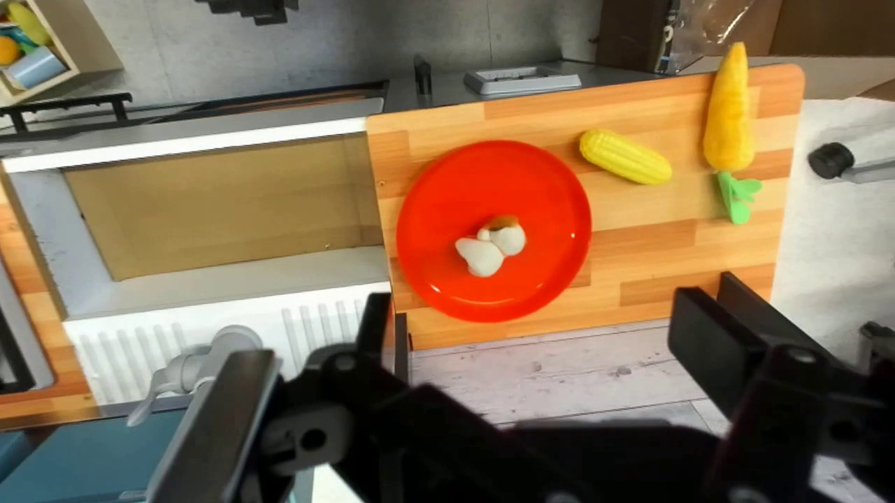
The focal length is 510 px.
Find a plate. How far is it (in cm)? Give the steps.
Pixel: (495, 179)
Opposite edges: (396, 231), (590, 231)
Span in the image = 590 - 396 = 194 px
Real span: about 19.0 cm
Distance from the camera = focal length * real span / span in the image = 510 * 19.0 / 194 = 49.9 cm
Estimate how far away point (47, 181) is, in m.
0.52
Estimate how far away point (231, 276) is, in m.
0.57
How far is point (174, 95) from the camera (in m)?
1.01
